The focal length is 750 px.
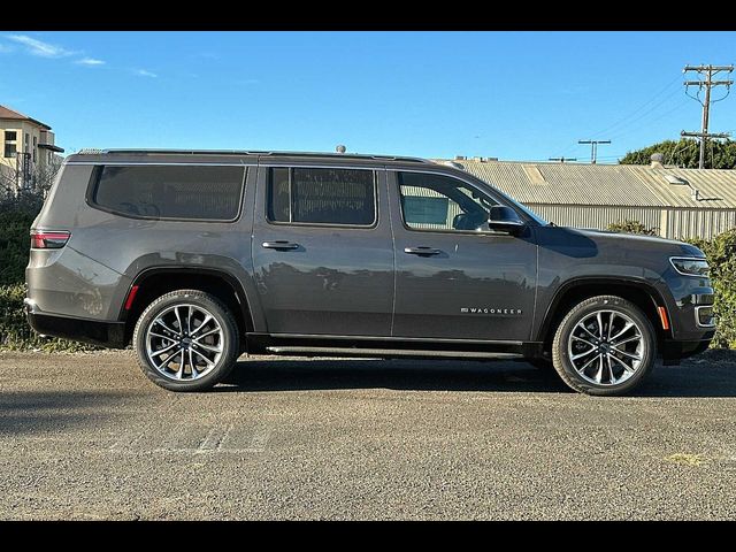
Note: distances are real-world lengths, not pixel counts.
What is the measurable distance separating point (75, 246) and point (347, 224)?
2.25 metres

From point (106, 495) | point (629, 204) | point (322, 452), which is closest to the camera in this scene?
point (106, 495)

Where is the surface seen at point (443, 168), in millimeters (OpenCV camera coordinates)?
(649, -926, 6430)

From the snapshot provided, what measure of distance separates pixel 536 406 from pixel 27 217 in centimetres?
938

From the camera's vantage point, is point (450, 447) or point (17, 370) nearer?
point (450, 447)

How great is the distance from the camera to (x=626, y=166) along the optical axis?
154 ft

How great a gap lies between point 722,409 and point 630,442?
143 centimetres

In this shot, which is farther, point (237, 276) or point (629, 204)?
point (629, 204)

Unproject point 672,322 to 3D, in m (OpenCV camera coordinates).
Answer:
(2.54, 0.39, 6.22)

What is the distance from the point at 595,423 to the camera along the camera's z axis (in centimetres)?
541

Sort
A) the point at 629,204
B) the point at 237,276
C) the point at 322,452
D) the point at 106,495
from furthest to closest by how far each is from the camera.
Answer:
the point at 629,204 → the point at 237,276 → the point at 322,452 → the point at 106,495

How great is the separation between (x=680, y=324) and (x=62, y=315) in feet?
16.9

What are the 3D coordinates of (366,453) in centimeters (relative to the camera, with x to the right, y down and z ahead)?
(-1, 110, 464)

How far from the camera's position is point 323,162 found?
6.34 meters

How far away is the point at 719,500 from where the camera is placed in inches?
155

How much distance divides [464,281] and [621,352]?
147cm

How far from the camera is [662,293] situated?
20.3ft

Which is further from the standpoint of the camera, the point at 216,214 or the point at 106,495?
the point at 216,214

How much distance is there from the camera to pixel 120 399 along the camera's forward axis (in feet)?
19.5

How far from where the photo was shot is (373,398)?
20.1 feet

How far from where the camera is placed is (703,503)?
3.89m

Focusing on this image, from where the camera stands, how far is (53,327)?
20.5 feet

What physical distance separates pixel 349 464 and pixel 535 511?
3.87 ft
